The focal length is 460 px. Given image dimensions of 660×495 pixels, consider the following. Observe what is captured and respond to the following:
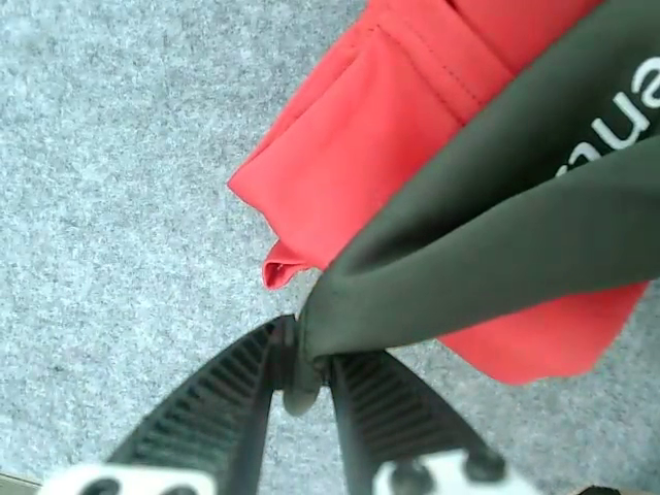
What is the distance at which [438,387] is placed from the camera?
0.731ft

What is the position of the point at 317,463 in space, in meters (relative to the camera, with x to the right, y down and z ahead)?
(-0.006, 0.111, 0.243)

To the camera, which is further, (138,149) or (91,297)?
(91,297)

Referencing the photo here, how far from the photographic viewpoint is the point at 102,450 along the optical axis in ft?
0.836

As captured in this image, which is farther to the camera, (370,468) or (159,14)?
(159,14)

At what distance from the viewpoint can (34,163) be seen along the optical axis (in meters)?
0.216

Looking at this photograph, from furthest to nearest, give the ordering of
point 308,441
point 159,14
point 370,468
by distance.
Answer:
point 308,441, point 159,14, point 370,468

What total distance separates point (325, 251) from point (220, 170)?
7.0 cm

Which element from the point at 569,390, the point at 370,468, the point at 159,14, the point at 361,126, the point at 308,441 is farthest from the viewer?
the point at 308,441

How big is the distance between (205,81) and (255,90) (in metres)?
0.021

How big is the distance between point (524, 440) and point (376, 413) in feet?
0.538

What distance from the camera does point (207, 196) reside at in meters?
0.211

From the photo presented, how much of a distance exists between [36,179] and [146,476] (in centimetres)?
19.3

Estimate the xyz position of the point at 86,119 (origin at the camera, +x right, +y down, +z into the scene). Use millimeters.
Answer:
(-107, -58, 207)

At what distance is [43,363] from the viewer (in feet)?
0.803

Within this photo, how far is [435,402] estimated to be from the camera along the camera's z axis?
9.6 cm

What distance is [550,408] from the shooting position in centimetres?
21.8

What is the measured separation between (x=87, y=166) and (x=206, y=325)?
0.301ft

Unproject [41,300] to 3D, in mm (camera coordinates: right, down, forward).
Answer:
(-144, 26, 235)

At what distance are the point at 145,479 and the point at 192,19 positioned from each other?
6.99 inches

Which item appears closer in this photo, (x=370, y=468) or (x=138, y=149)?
(x=370, y=468)

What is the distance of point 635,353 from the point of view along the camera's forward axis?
0.206m

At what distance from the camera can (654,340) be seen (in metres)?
0.204
